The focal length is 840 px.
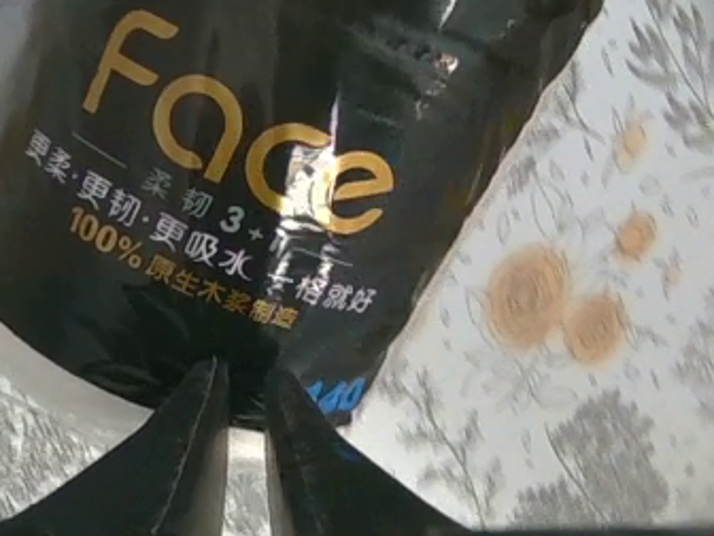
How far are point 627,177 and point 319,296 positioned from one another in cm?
21.7

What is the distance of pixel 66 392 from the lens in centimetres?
14.3

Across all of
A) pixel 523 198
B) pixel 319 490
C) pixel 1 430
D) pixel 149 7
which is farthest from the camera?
pixel 523 198

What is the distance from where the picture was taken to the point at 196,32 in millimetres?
128

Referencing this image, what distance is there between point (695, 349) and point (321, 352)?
0.898 feet

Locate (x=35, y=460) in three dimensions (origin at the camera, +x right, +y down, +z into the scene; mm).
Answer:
(-93, 56, 231)

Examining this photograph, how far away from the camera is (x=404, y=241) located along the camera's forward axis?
0.478 ft

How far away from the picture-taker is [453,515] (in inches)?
12.78

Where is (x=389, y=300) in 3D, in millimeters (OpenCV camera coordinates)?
(5, 6, 151)

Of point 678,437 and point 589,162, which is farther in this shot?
point 678,437

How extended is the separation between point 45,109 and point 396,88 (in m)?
0.06

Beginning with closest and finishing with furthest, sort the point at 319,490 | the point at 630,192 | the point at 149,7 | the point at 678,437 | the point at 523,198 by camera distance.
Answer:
the point at 319,490, the point at 149,7, the point at 523,198, the point at 630,192, the point at 678,437

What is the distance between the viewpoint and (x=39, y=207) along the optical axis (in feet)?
0.45

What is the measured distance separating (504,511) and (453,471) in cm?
3.7

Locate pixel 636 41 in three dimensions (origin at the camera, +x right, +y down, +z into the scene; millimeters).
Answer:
(98, -80, 311)

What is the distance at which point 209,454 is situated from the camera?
11.7cm

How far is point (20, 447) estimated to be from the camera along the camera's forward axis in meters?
0.23

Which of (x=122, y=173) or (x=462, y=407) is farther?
(x=462, y=407)

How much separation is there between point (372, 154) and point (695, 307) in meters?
0.27

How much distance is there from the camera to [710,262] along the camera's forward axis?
0.36 metres

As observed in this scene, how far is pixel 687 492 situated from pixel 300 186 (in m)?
0.33

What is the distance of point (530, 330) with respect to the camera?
0.32 m

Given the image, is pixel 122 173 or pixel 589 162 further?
pixel 589 162
